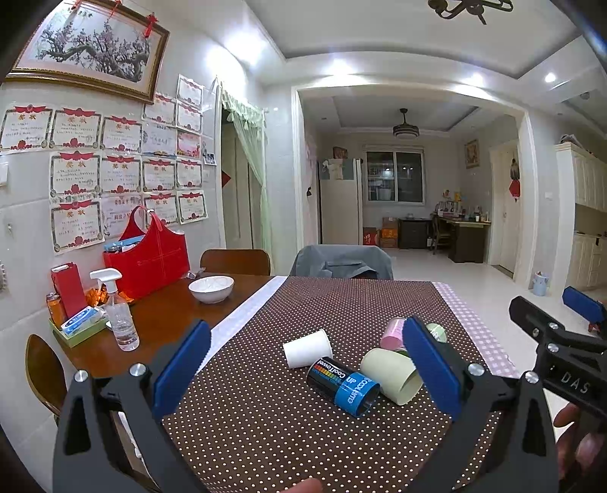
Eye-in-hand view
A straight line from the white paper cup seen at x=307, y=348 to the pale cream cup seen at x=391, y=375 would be 171 millimeters long.
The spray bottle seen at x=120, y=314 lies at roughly 443 millimeters from the camera.
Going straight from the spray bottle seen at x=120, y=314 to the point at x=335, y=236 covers 3879 millimeters.
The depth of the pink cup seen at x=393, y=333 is 450 millimeters.
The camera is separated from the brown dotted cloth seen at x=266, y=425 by 295 millimeters.
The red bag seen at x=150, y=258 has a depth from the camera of 846 millimeters.
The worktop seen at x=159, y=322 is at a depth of 613 millimeters.
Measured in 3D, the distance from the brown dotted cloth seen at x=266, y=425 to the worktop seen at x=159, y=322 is 512 millimeters.
